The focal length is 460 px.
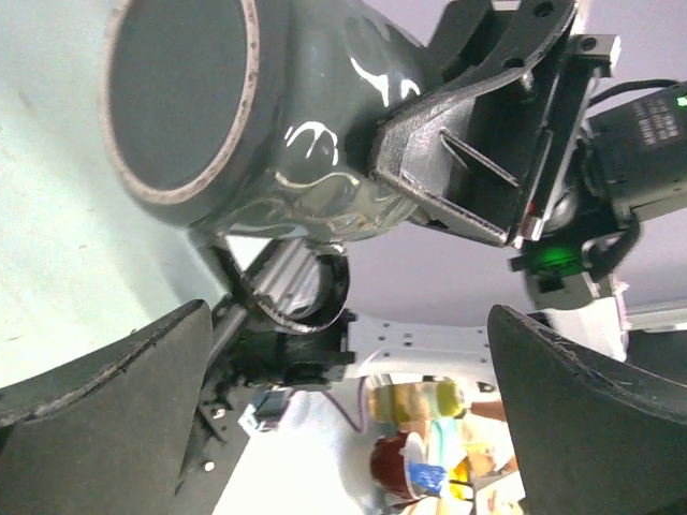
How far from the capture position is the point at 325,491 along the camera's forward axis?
0.69 m

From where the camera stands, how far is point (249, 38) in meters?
0.11

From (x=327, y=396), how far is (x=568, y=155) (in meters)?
0.64

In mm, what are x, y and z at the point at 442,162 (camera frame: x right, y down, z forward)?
(33, -31, 152)

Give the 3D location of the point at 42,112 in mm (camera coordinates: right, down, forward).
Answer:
(-261, -126, 405)

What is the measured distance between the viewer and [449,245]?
0.78 m

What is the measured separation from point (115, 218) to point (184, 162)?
374 millimetres

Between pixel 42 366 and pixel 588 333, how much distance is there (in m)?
0.45

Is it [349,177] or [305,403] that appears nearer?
[349,177]

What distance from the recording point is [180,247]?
0.53 m

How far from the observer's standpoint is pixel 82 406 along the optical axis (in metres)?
0.08

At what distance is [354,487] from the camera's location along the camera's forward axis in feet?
2.54

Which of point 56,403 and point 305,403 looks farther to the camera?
point 305,403

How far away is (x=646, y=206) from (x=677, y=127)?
45 mm

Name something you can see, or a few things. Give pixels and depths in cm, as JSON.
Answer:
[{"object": "dark grey mug", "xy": [265, 129], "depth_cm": 11.0}]

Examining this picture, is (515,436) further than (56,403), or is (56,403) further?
(515,436)

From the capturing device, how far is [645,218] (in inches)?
10.23

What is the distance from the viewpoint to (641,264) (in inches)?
29.76
